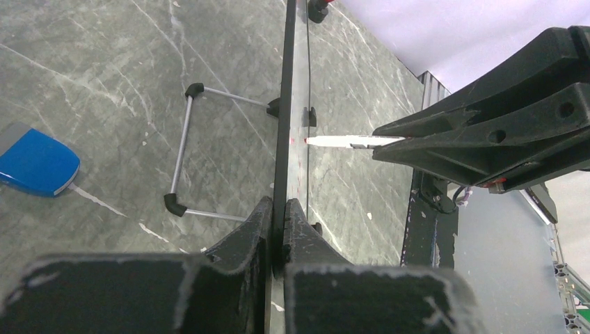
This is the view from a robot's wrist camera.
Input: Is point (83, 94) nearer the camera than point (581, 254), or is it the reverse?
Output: Should be point (83, 94).
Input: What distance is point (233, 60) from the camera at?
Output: Around 40 cm.
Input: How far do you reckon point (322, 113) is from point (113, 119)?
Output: About 28 cm, straight-line.
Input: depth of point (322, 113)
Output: 46 cm or so.
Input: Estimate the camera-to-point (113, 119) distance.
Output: Roughly 29 cm from the viewpoint.
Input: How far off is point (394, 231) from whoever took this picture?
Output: It's 45 cm away.
